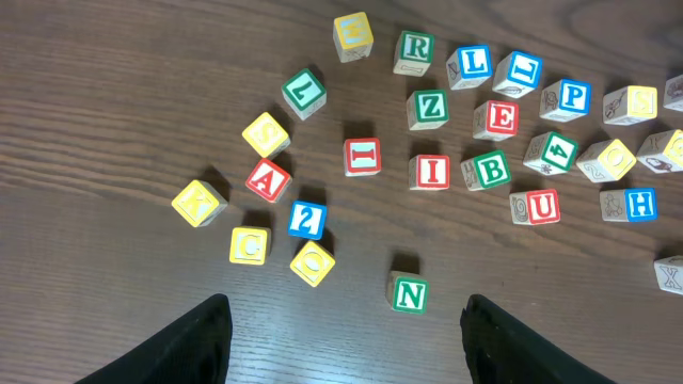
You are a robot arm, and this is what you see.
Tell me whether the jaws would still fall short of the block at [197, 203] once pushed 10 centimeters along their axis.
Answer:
yes
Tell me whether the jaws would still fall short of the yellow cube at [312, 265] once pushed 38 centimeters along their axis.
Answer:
no
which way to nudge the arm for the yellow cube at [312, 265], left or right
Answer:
left
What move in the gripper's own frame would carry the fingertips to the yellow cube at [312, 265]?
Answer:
left 2.7 centimeters; down 11.7 centimeters; forward 17.2 centimeters
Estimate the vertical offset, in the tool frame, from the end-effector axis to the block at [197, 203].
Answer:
down 6.6 centimeters
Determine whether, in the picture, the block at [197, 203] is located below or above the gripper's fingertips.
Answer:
above
